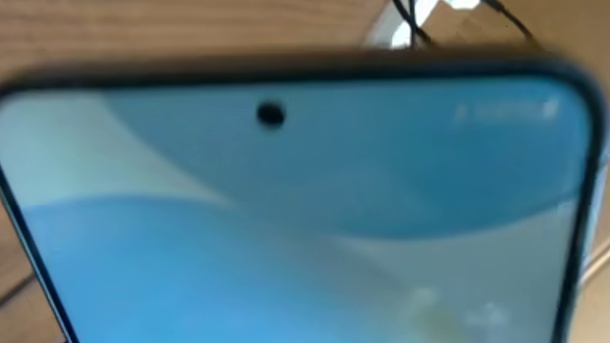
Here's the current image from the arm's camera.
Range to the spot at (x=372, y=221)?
6.6 cm
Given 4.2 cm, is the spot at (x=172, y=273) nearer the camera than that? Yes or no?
no
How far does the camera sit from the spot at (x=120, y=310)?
7.8 cm
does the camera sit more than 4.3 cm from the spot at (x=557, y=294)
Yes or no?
yes
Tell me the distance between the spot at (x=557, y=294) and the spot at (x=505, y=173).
2.1 cm
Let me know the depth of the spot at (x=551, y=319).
6.9 cm
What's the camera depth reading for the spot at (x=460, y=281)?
6.8 cm
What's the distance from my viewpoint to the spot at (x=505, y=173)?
6.0 cm
